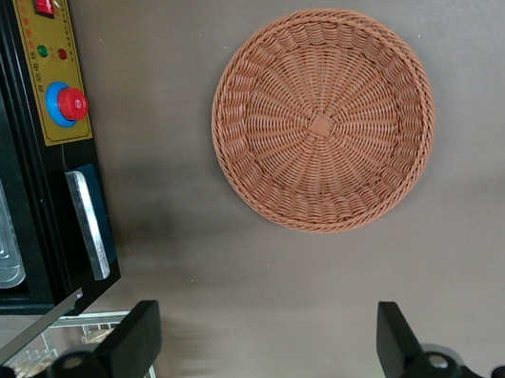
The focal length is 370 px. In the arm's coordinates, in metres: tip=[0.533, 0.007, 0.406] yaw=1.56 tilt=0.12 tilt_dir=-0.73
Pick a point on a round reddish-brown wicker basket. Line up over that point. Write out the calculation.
Round reddish-brown wicker basket: at (322, 122)
Going straight down, the gripper lands at: (309, 157)
Gap right in the picture ≈ 0.018 m
Gap up in the picture ≈ 0.051 m
Picture right, in the arm's axes = (cos(yaw), sin(yaw)) = (cos(1.56), sin(1.56)) = (0.011, 1.000)
Picture up, in the arm's axes = (-sin(yaw), cos(yaw)) = (-1.000, 0.011)
Move = gap right · picture right + gap up · picture up = 0.018 · (0.011, 1.000) + 0.051 · (-1.000, 0.011) = (-0.051, 0.019) m
New position = tip + move = (0.533, 0.007) + (-0.051, 0.019) = (0.482, 0.026) m
Length of the move = √((-0.051)² + 0.019²) = 0.054 m
Lined up already (within 0.02 m)? 0.054 ≥ 0.02, so no
